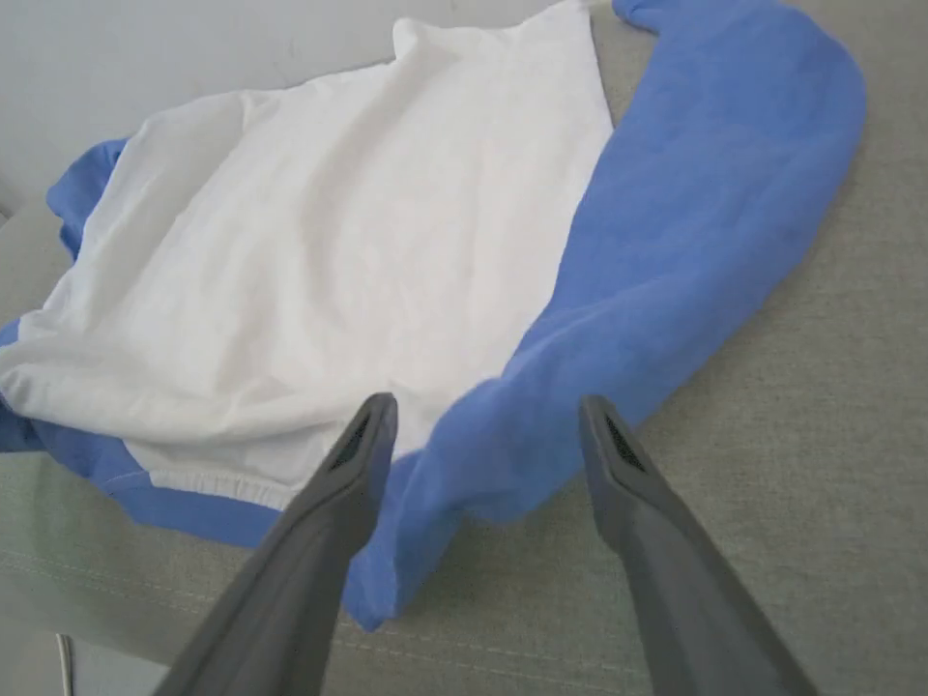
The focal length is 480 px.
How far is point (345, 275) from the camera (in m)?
0.219
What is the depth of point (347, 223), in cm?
23.7
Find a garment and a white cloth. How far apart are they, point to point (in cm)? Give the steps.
Garment: pixel (730, 148), depth ≈ 18.9 cm
White cloth: pixel (326, 230), depth ≈ 23.6 cm
Gap in the image plane ≈ 17.9 cm
Depth gap = 23.6 − 18.9 = 4.7 cm
Distance = √(gap in the image plane² + depth gap²) = √(17.9² + 4.7²) = 18.5 cm
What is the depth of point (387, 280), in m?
0.210
